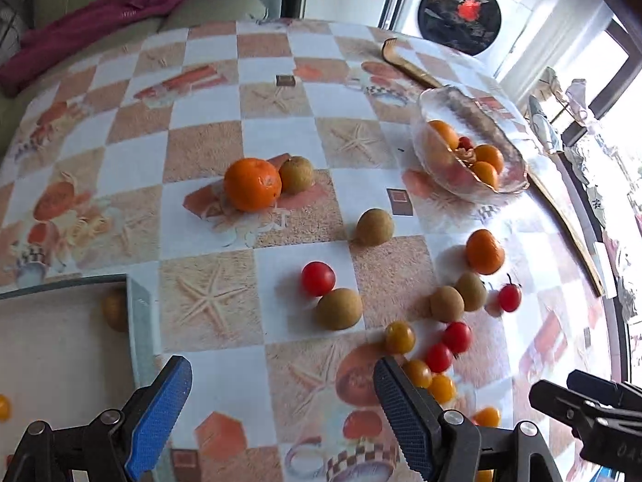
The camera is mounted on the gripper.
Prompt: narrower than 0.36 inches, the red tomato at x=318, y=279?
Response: Nope.

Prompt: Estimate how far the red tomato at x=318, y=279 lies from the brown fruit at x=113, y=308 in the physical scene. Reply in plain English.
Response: My estimate is 4.8 inches.

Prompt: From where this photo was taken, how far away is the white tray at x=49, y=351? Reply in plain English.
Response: The white tray at x=49, y=351 sits about 6.0 inches away.

